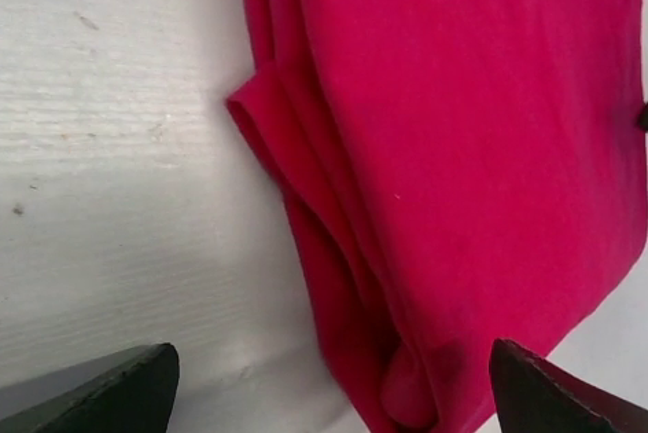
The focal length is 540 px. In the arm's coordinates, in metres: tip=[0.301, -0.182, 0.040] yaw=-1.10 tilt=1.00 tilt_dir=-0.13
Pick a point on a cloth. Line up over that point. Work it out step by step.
Cloth: at (438, 109)
Spot straight below the gripper: (270, 331)
Offset right in the picture ≈ 0.038 m
Offset up in the picture ≈ 0.070 m
Picture right, in the arm's axes = (cos(yaw), sin(yaw)) = (cos(-1.10), sin(-1.10)) = (0.454, -0.891)
Picture up, in the arm's axes = (-sin(yaw), cos(yaw)) = (0.891, 0.454)
Move = offset right * picture right + offset up * picture up = 0.038 * (0.454, -0.891) + 0.070 * (0.891, 0.454) = (0.080, -0.002) m
New position = tip + move = (0.301, -0.182) + (0.080, -0.002) = (0.381, -0.184) m
Distance to move = sqrt(0.080^2 + (-0.002)^2) = 0.080 m
Lined up before the move (within 0.02 m)? 0.080 >= 0.02, so no
